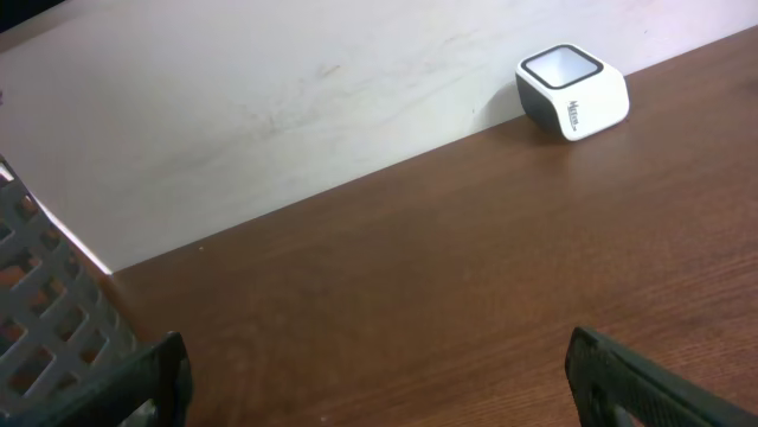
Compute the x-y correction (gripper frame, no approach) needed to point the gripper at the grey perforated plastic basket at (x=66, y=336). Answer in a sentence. To line the gripper up with the grey perforated plastic basket at (x=66, y=336) in its own frame, it should move 20 centimetres to the left and 10 centimetres down.
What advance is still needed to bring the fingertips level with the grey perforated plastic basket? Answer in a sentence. Projected onto the approach axis, the distance from the fingertips to the grey perforated plastic basket comes to 11 centimetres.
